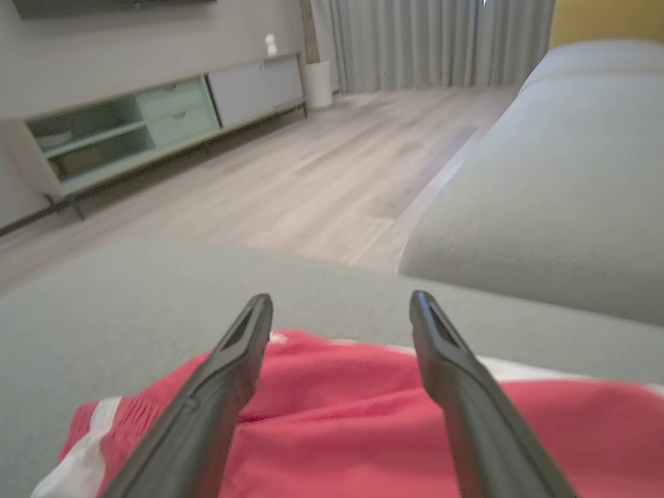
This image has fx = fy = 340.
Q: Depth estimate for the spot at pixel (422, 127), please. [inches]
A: 85.6
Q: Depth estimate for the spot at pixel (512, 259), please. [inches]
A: 15.4
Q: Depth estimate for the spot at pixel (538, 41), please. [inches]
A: 107.1
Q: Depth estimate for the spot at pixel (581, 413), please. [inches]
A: 5.7
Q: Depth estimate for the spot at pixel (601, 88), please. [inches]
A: 34.2
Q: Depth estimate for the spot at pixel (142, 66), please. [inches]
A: 83.8
